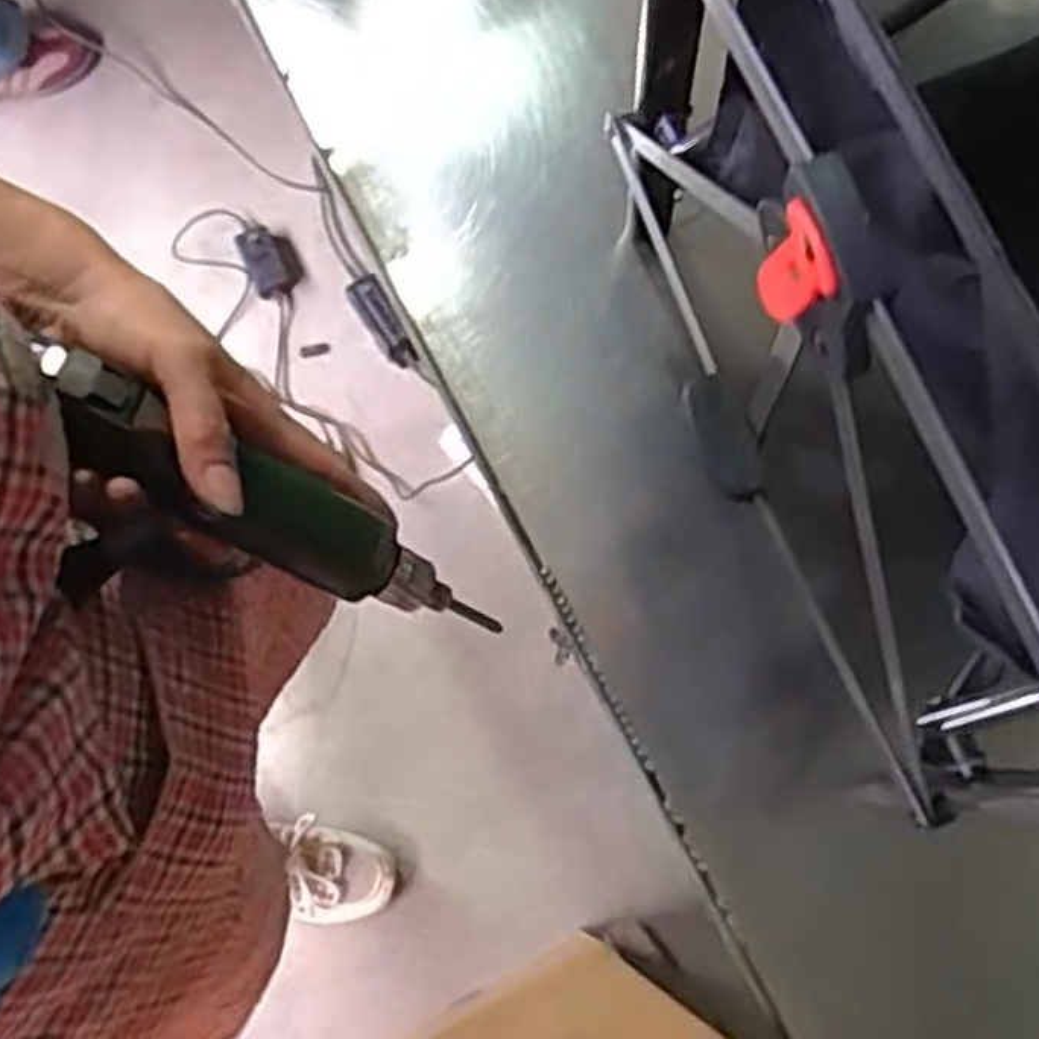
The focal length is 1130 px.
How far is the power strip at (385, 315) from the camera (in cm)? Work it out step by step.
Endpoints: (357, 277), (406, 368)
True size ≈ 13.6 cm
Size in pixels = √((406 − 357)² + (368 − 277)²) = 103 px
Distance from the camera = focal length × true size ÷ size in pixels = 1130 × 13.6 ÷ 103 = 149.2 cm
